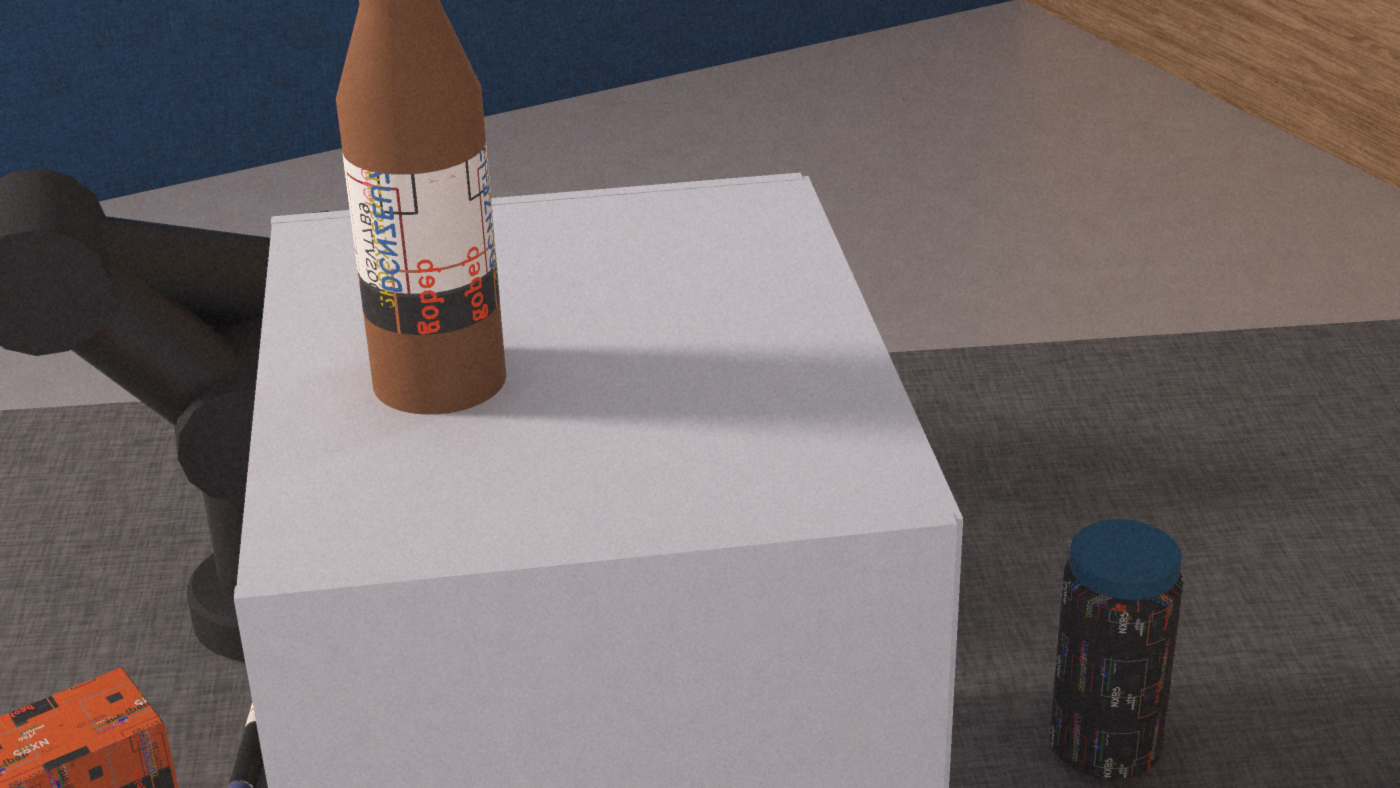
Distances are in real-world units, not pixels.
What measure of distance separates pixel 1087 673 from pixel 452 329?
0.49 metres

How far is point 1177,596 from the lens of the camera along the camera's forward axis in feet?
3.71

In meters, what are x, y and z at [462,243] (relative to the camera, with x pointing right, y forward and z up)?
(-0.100, 0.833, 0.063)

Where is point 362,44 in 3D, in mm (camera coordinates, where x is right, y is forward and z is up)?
(-135, 796, 140)

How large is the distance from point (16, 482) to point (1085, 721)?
825mm

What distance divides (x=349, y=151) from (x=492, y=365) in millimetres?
117

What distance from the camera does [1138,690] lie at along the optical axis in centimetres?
114.9

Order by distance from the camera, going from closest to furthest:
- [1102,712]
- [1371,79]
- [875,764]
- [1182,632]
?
[875,764]
[1102,712]
[1182,632]
[1371,79]

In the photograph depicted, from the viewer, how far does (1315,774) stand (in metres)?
1.19

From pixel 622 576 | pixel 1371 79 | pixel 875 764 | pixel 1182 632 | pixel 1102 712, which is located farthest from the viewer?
pixel 1371 79

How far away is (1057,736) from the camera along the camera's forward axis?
119.6 centimetres

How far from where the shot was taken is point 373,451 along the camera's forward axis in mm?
844

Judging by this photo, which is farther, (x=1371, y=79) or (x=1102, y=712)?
(x=1371, y=79)

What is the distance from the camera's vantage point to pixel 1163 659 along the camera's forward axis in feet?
3.76

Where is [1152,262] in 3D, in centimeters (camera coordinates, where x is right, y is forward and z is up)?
(83.7, 367.0, 24.3)

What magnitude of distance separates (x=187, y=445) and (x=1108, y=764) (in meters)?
0.59

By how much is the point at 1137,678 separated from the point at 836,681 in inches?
15.07

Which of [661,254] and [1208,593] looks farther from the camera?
[1208,593]

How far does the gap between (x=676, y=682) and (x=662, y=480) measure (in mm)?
83

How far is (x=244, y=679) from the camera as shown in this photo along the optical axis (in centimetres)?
129.2

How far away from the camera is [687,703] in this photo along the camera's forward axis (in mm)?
813

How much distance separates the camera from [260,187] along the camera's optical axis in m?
4.05

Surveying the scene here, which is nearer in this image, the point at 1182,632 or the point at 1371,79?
the point at 1182,632
